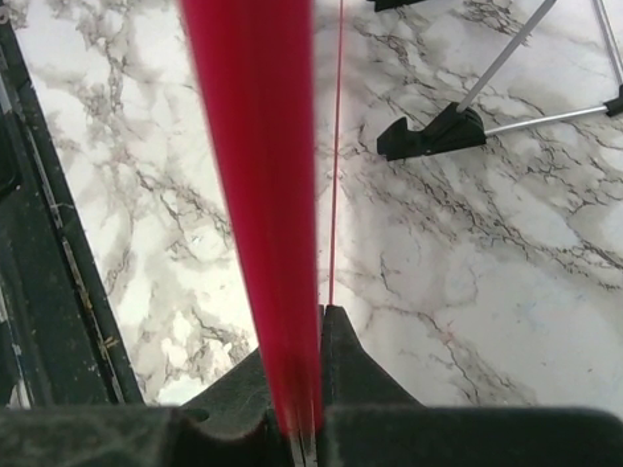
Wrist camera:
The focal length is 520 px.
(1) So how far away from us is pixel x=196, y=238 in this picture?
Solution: 41.2 centimeters
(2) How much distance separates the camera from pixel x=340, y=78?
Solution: 42.7 centimeters
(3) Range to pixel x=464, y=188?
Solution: 34.8 centimeters
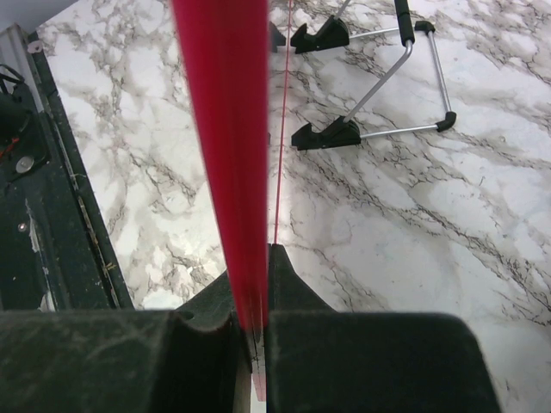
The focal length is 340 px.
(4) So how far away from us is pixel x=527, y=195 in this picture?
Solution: 30.4 centimeters
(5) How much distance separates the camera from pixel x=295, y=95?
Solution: 41.7 centimeters
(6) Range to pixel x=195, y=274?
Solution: 35.7 centimeters
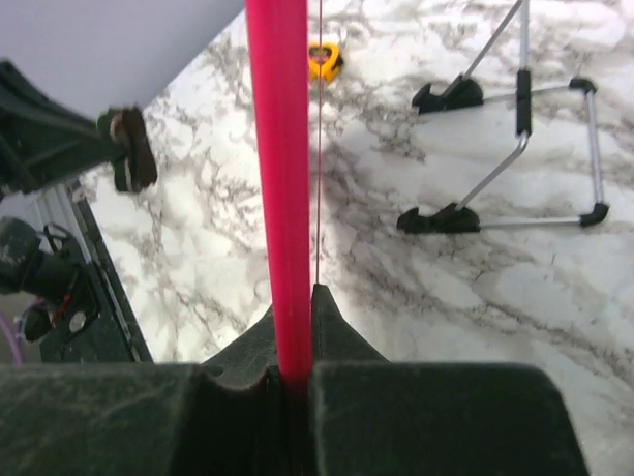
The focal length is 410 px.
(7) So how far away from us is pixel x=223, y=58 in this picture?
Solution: 71.7 centimeters
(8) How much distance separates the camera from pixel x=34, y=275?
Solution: 55.1 centimeters
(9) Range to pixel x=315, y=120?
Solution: 53.4 centimeters
